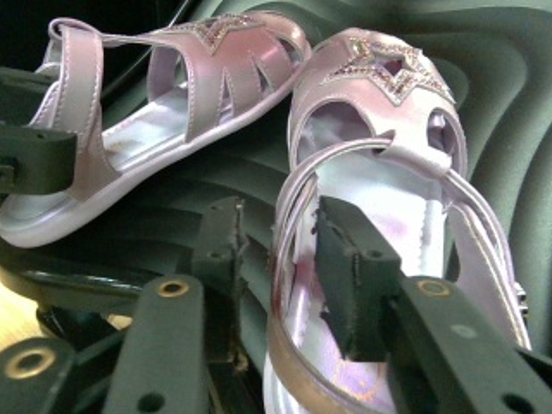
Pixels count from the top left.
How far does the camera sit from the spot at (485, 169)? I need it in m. ~0.171 metres
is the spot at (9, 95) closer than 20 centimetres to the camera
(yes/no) yes
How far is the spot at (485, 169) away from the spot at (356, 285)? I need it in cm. ~12.2 centimetres
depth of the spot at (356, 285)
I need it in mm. ~81 millimetres
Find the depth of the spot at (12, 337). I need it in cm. ~24.9 centimetres
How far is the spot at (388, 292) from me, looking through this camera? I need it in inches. ~3.2 inches
